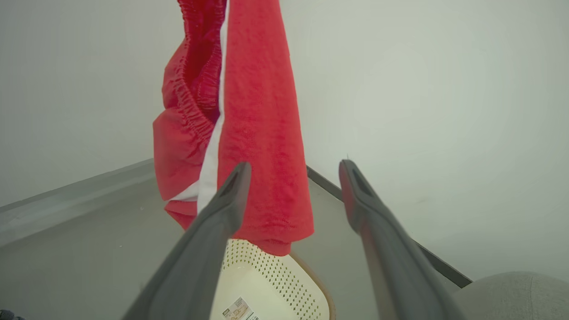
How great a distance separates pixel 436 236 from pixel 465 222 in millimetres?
100

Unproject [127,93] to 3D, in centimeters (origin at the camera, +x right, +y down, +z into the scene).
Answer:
(-45.4, -19.3, 65.4)

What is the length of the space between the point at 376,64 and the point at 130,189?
35.13 inches

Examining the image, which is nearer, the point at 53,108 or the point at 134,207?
the point at 53,108

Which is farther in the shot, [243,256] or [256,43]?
[243,256]

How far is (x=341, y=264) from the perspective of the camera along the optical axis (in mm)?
688

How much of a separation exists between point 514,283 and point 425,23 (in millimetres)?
596

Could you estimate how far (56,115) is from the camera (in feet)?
1.874

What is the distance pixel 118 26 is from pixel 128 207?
0.519 meters

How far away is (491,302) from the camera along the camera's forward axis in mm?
342

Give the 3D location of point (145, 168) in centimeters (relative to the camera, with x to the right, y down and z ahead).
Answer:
(-48.2, 3.0, 77.1)

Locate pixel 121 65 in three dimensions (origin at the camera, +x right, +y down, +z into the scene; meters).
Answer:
(-0.442, -0.255, 0.611)

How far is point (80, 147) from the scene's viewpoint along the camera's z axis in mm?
649

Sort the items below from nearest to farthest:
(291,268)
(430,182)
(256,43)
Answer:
(256,43) → (291,268) → (430,182)

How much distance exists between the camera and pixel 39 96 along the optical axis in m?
0.532

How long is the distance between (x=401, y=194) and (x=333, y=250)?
11.40 inches

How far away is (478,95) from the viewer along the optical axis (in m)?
0.530

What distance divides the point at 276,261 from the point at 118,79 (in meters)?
0.652

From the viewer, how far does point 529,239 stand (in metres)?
0.519

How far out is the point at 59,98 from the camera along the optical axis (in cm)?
55.7

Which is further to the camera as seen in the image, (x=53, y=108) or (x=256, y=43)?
(x=53, y=108)

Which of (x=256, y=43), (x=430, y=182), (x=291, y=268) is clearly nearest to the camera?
(x=256, y=43)

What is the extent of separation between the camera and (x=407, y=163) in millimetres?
685
